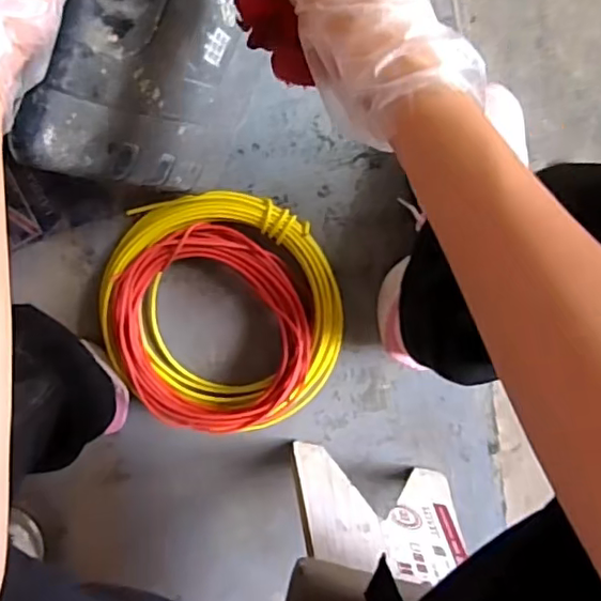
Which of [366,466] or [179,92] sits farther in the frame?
[366,466]

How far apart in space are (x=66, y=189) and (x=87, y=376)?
196mm

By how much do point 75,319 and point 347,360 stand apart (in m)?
0.30

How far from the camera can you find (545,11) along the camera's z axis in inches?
25.99

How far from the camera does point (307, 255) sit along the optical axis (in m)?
0.63

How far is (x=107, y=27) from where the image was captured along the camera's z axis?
35.3 centimetres

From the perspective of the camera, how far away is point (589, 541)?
0.766ft

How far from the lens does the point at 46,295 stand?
645 mm

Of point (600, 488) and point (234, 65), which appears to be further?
point (234, 65)

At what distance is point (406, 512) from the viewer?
0.64 metres

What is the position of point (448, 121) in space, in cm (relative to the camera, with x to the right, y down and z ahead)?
(6.2, -7.5, 25.8)

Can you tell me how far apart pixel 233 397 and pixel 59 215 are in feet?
0.88

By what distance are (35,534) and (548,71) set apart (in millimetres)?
774

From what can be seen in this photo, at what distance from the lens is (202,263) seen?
65.8cm

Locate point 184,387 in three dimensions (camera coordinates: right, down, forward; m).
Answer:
(-0.125, 0.092, 0.659)

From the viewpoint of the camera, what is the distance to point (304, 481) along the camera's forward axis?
25.16 inches

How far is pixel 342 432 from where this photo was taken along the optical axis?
2.327 ft

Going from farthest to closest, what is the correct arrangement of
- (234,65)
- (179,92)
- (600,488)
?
(234,65), (179,92), (600,488)

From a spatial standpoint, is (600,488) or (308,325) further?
(308,325)

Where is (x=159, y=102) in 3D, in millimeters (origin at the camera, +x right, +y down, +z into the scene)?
(-102, -144, 427)

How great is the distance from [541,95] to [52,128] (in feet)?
1.78

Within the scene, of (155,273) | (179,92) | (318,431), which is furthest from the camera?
(318,431)

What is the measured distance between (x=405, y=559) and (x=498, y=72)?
1.656ft
